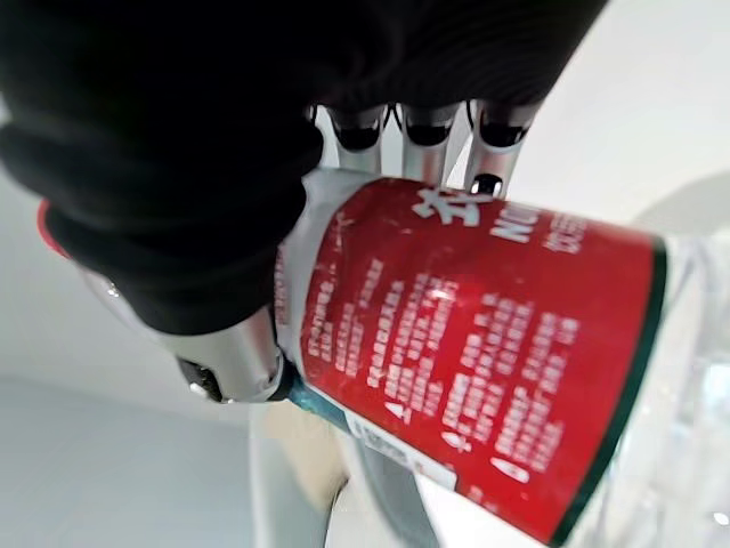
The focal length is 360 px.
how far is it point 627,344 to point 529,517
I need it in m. 0.041 m
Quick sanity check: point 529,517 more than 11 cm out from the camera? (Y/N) N
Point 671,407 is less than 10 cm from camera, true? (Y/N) Y
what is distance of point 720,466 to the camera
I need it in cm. 6.4 cm
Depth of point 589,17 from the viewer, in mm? 54 mm
